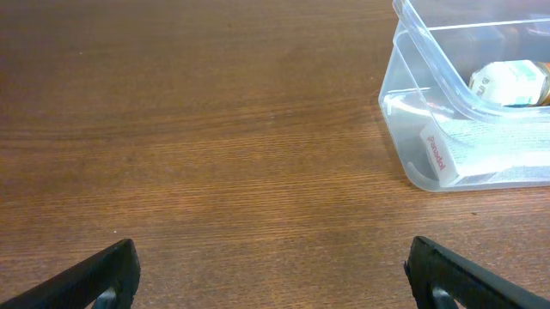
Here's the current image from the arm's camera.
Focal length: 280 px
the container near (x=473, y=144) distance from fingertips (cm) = 18.2
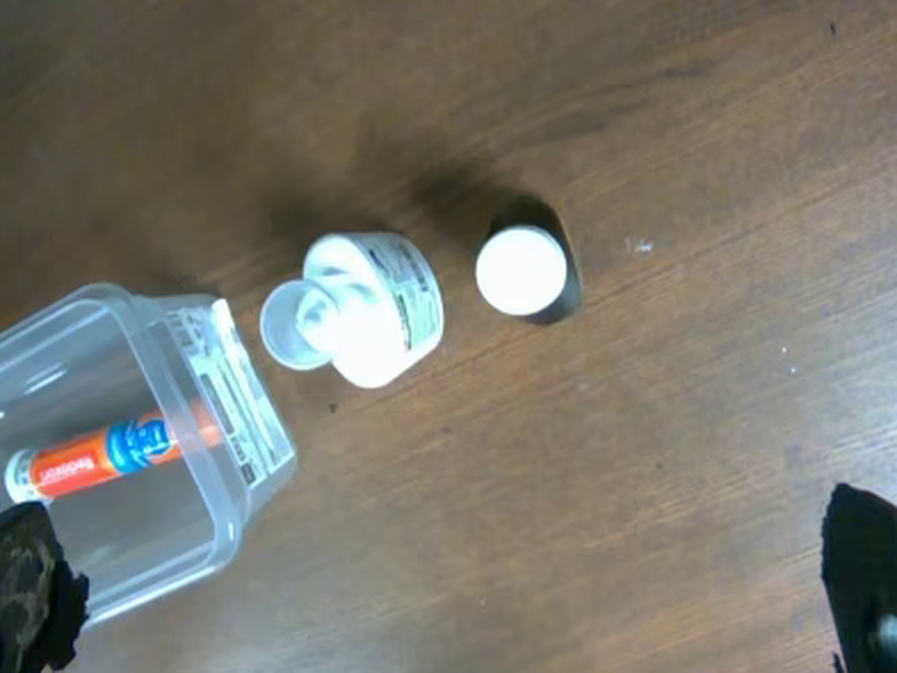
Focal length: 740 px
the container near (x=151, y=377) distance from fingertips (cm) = 23.4
